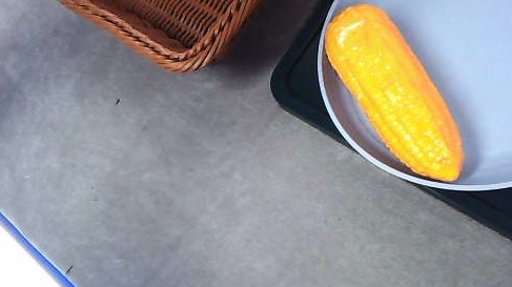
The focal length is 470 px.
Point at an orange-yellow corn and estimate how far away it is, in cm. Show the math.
Location: (394, 88)
Opposite edges: (340, 11), (454, 179)
Size in pixels = √((454 - 340)² + (179 - 11)²) = 203 px
Physical size ≈ 13.3 cm
Distance from the camera = focal length · physical size / size in pixels = 470 · 13.3 / 203 = 30.8 cm
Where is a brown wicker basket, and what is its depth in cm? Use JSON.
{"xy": [162, 4], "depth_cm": 42.7}
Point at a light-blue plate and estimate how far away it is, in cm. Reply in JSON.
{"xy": [508, 69], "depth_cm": 31.4}
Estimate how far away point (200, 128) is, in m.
0.397
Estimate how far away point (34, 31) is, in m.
0.493
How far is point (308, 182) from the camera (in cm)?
35.4
